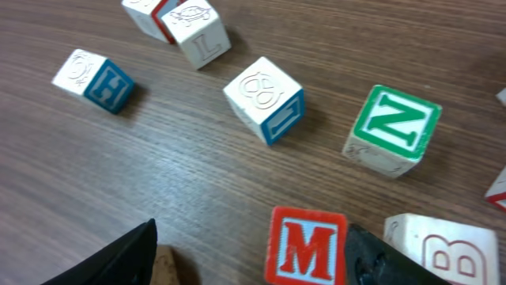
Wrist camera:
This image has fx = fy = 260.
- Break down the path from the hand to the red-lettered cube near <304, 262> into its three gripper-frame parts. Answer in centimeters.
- Head 2.1 cm to the right, 1.3 cm down and 0.1 cm back.
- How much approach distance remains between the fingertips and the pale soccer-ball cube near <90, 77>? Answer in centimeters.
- Around 8.9 cm forward.
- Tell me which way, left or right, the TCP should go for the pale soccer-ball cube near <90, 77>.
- Left, no doubt.
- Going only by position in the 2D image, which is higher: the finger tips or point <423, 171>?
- Point <423, 171> is higher in the 2D image.
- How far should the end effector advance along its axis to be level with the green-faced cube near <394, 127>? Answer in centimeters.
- 3.3 cm in the pointing direction.
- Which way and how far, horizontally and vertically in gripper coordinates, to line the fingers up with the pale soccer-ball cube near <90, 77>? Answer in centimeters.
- To line the gripper up with the pale soccer-ball cube near <90, 77> in its own frame, it should move 10.1 cm to the left and 4.1 cm up.
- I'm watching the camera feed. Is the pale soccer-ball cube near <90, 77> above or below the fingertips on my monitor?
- The pale soccer-ball cube near <90, 77> appears above the fingertips in the photo.
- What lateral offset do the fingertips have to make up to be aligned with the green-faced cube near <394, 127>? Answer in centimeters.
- Probably 6.3 cm to the right.
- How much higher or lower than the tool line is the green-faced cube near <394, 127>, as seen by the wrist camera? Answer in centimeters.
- Nudge it 3.0 cm up.
